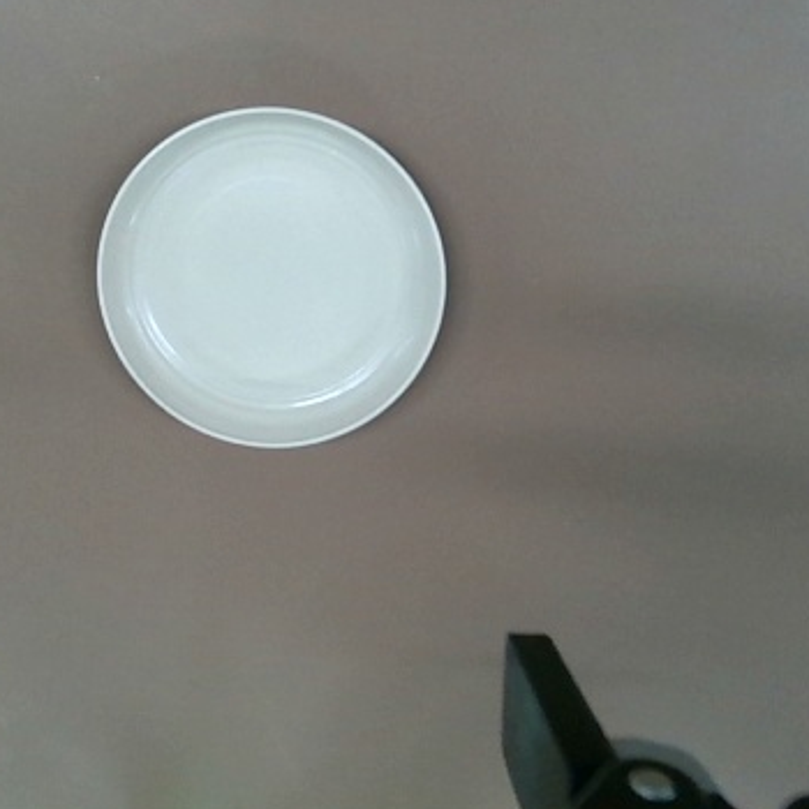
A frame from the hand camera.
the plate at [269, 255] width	7.8 in
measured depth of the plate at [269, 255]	20.7 in
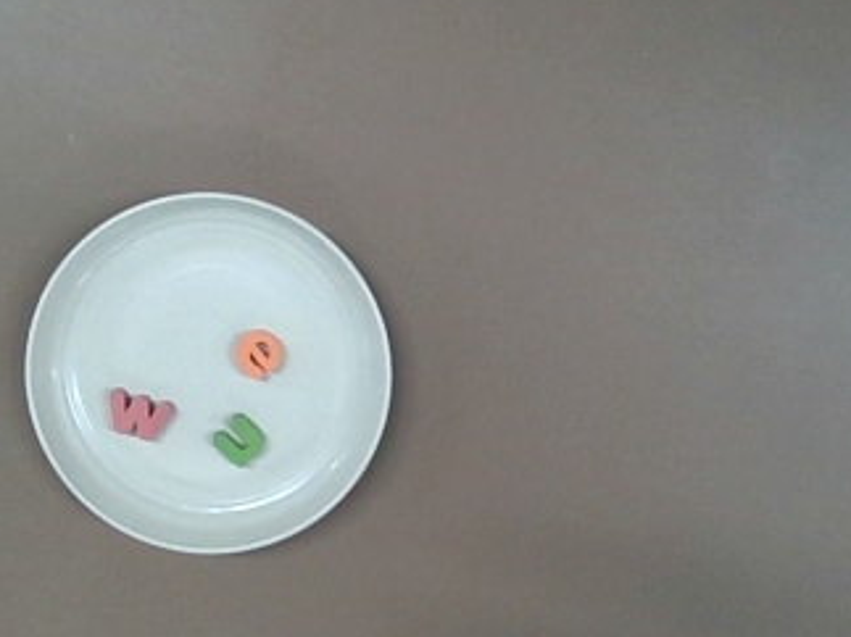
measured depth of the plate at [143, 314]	22.4 in
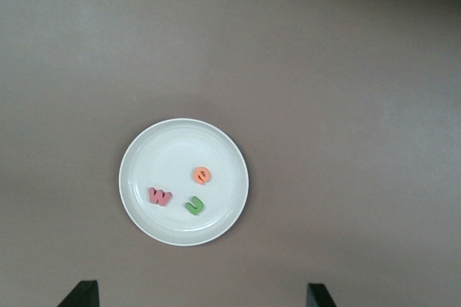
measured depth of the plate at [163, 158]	21.9 in
